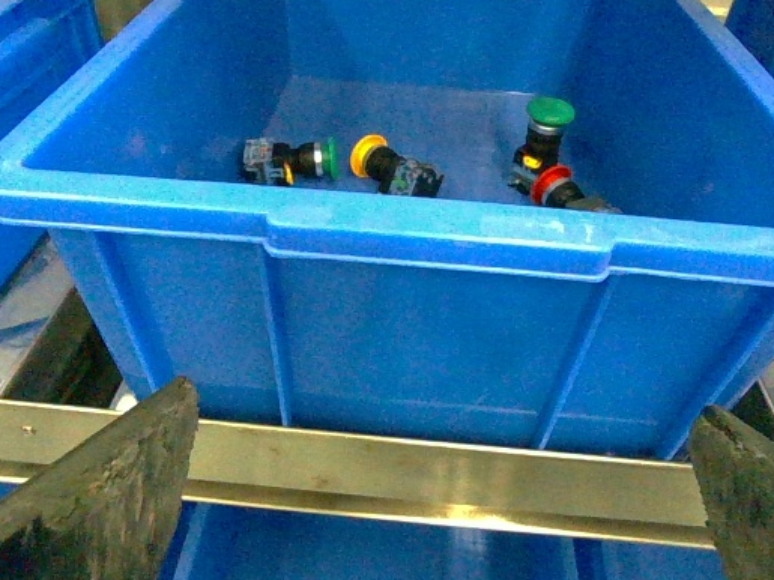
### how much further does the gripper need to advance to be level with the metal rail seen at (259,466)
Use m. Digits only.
0.146

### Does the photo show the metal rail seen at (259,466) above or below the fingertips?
below

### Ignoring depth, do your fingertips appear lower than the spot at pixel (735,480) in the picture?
nope

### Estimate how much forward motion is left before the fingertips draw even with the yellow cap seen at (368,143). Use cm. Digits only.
41.6

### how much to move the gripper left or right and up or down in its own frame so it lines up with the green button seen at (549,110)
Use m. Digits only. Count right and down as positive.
(0.127, 0.061)

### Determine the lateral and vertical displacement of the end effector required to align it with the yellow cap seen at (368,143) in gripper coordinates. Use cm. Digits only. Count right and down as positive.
(-2.4, 8.7)

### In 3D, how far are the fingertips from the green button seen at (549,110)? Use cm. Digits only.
44.9

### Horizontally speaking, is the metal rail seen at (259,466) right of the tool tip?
nope

